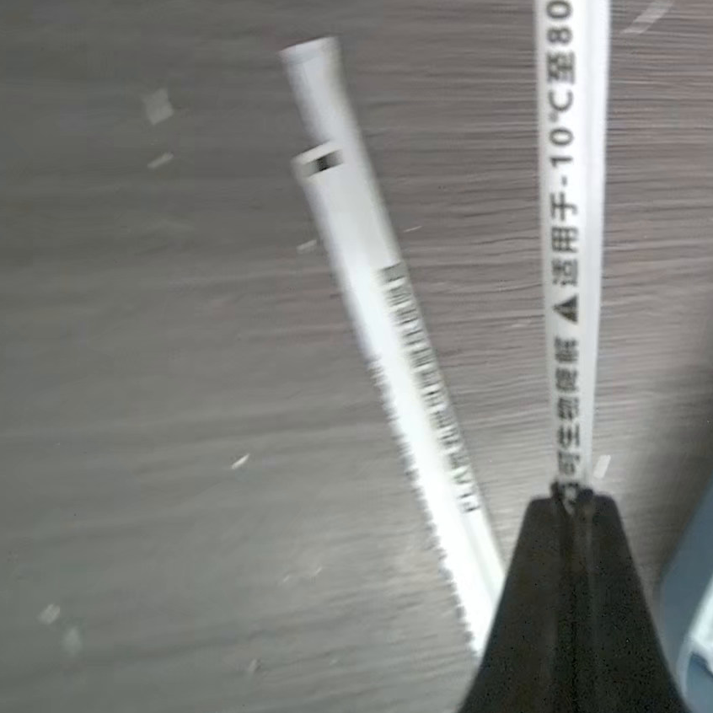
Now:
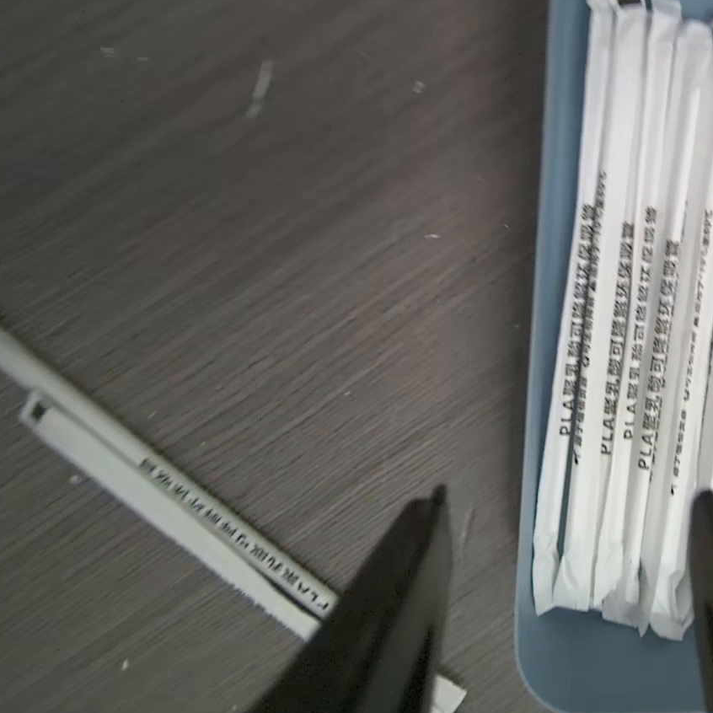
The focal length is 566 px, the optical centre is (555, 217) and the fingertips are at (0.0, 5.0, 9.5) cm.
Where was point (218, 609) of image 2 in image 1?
[366, 453]
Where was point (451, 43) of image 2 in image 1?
out of view
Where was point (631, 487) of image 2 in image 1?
out of view
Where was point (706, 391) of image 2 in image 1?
out of view
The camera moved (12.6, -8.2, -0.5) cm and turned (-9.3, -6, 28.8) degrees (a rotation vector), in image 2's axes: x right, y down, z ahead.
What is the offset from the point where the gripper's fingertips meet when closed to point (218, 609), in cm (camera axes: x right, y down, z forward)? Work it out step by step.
In image 1: (366, 453)
Lens distortion: small
Without the rotation = (366, 453) rotated by (9.3, 6, -28.8) degrees = (540, 393)
Shift in x = 540 - 218 = 322 px
Pixels from centre = 540 - 555 = -15 px
Depth = (focal length * move right - pixels from centre * move ahead) / shift = (566 * 12.6 - (-15) * (-0.5)) / 322 = (7131.6 - 7.5) / 322 = 7124.1 / 322 = 22.1 cm
Right of the camera: about -13.2 cm
Down from the camera: about 14.4 cm
Offset = (right, down, depth) - fingertips = (-13.2, 14.4, 22.1) - (0.0, 5.0, 9.5) = (-13.2, 9.4, 12.6) cm
Would closing now pinch that exact spot? no
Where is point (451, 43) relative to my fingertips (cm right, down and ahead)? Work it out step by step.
In image 1: out of view, so can't triangulate
Depth by eye: about 23.0 cm
Right of the camera: about -4.2 cm
Down from the camera: about -6.6 cm
Offset = (right, down, depth) - fingertips = (-4.2, -6.6, 23.0) - (0.0, 5.0, 9.5) = (-4.2, -11.6, 13.5) cm
Would closing now pinch that exact spot? no
